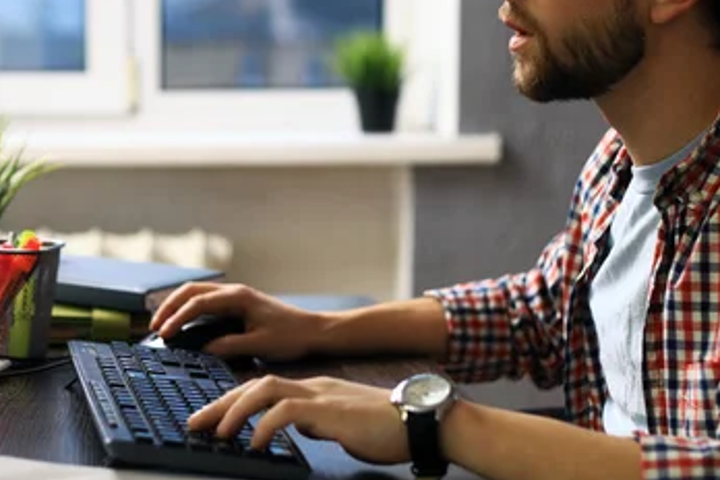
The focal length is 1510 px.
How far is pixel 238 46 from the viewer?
113 inches

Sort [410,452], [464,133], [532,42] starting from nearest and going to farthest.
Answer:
[410,452]
[532,42]
[464,133]

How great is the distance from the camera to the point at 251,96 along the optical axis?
2.86 meters

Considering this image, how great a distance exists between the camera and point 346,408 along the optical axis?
104 cm

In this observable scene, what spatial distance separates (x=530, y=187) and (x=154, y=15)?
0.78 meters

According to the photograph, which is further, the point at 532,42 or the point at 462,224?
the point at 462,224

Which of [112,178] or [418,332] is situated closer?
[418,332]

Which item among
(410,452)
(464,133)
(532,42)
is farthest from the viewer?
(464,133)

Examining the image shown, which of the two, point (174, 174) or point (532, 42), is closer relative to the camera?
point (532, 42)

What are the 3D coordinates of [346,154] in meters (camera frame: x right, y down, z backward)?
(-0.02, -0.15, -2.57)

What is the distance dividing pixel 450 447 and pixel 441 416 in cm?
2

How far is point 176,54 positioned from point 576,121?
0.78 meters

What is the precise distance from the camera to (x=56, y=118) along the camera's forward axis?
2.81 m

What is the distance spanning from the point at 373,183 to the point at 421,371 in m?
1.30

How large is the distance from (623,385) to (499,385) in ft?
3.91

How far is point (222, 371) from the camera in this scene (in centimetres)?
130

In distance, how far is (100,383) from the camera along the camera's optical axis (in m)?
1.16

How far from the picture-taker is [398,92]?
268cm

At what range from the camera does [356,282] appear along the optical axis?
9.11 feet

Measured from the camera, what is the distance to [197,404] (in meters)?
1.13

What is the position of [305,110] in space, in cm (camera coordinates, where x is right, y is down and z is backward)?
(-10, -25, -287)

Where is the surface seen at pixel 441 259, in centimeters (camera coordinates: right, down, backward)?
(14, 3, -263)

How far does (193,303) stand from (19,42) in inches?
59.5
